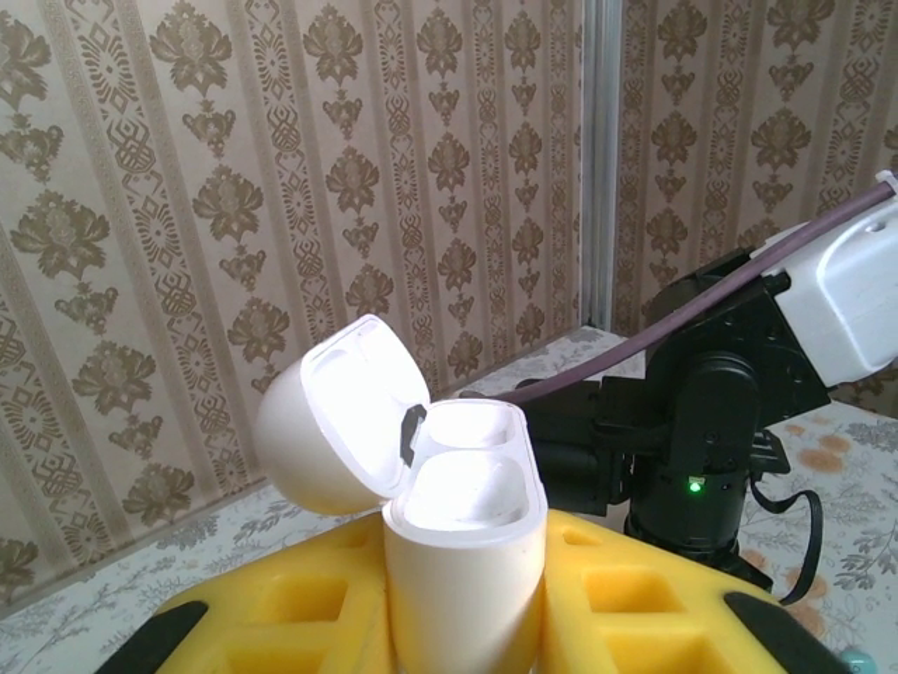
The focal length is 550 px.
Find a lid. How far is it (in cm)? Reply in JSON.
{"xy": [331, 450], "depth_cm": 6.0}
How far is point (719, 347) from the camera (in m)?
0.23
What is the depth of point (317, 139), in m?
0.58
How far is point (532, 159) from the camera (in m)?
0.79
